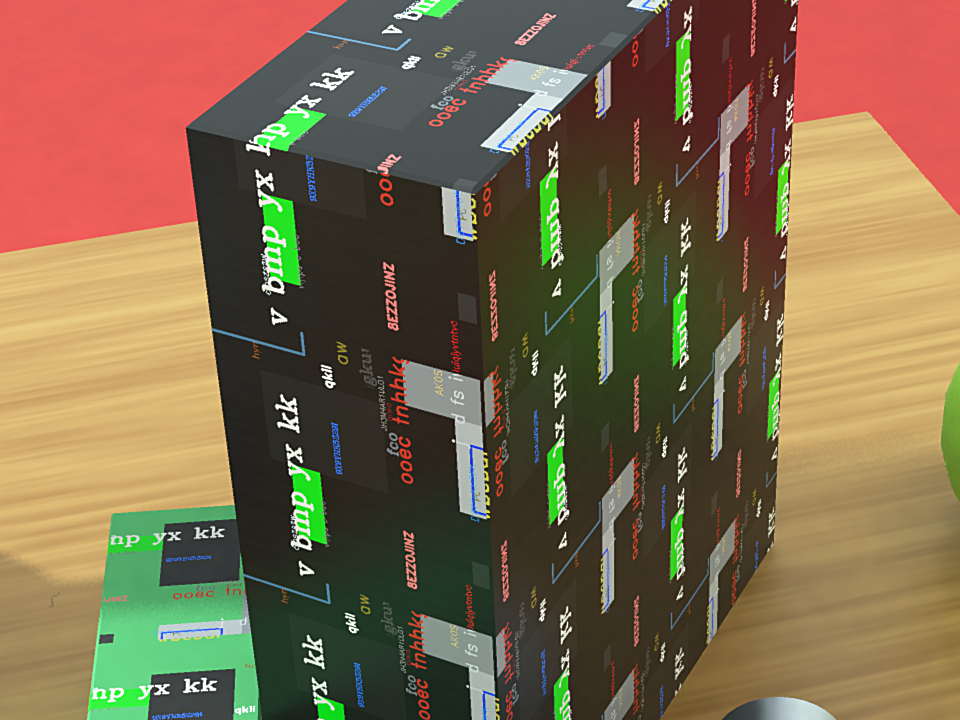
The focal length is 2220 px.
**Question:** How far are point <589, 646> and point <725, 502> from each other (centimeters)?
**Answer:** 8.3

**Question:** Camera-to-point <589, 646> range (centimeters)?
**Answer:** 51.1

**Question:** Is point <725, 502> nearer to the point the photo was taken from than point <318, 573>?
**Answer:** No

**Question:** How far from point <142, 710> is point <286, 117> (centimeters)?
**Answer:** 16.3

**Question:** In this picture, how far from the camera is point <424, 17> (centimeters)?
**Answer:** 45.7

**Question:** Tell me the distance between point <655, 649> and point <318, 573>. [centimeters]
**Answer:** 11.6

